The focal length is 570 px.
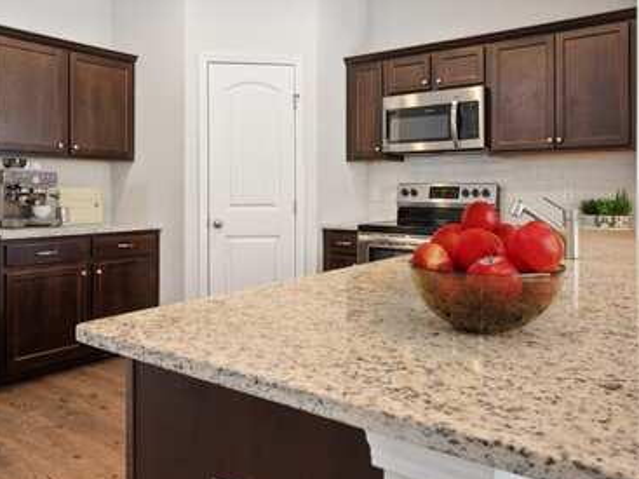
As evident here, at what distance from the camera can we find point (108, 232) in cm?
383

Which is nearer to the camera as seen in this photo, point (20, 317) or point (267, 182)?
point (20, 317)

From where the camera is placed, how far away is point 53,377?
3618 millimetres

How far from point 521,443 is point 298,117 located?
12.3 feet

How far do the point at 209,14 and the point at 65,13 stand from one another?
1.15 meters

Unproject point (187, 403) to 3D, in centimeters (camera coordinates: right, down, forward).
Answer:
(-21, 25, 92)

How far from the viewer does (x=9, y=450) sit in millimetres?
2586

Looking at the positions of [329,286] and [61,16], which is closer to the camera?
[329,286]

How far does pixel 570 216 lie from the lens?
180cm

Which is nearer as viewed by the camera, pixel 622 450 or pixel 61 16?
pixel 622 450

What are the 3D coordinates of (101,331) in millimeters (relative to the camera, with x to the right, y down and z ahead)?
(-331, 139, 882)

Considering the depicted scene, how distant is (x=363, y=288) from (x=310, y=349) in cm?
51

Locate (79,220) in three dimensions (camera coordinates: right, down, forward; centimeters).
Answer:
(-176, -15, 418)

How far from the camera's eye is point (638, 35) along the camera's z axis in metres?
2.91

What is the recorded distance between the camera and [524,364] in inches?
28.3

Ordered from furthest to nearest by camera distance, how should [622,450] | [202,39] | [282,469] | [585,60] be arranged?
1. [202,39]
2. [585,60]
3. [282,469]
4. [622,450]

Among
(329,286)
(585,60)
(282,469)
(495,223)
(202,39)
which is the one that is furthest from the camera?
(202,39)

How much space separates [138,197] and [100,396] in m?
1.60

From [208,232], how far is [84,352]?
3.65 ft

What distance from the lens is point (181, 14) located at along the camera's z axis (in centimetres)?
396

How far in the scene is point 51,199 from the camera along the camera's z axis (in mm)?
3990

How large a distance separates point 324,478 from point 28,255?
3173 mm

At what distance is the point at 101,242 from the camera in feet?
12.5
